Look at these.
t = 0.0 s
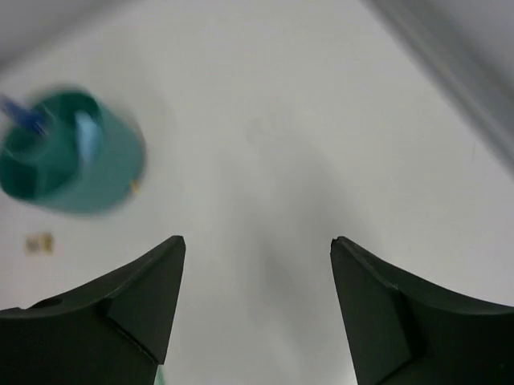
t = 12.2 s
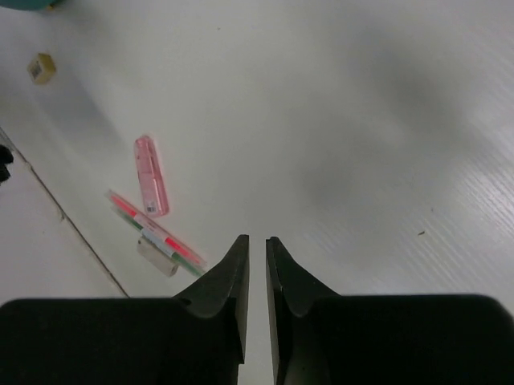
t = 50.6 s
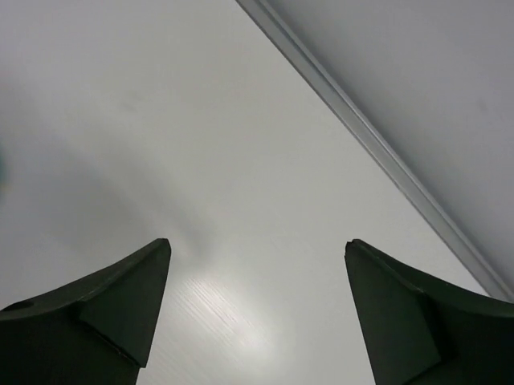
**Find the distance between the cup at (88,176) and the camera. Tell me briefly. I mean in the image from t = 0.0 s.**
Maybe 34.9 centimetres.

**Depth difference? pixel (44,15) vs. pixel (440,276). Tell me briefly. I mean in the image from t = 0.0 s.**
About 28.3 centimetres.

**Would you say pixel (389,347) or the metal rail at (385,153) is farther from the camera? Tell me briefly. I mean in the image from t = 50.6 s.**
I'd go with the metal rail at (385,153).

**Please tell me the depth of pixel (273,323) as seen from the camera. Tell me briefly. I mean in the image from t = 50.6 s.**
Pixel (273,323) sits about 41.6 centimetres away.

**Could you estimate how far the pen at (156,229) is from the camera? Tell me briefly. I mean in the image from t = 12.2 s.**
About 34.9 centimetres from the camera.

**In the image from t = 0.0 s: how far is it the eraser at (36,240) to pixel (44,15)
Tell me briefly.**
My estimate is 45.3 centimetres.

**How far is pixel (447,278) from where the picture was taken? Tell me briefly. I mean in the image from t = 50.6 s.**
About 52.9 centimetres from the camera.

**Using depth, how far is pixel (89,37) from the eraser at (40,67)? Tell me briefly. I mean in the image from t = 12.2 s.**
approx 8.1 centimetres

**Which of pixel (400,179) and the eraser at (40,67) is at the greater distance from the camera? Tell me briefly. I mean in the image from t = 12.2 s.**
Looks like the eraser at (40,67).

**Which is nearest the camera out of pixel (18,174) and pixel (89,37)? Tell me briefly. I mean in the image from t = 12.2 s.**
Pixel (89,37) is closer to the camera.

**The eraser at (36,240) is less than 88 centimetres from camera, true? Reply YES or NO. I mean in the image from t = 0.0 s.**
YES.

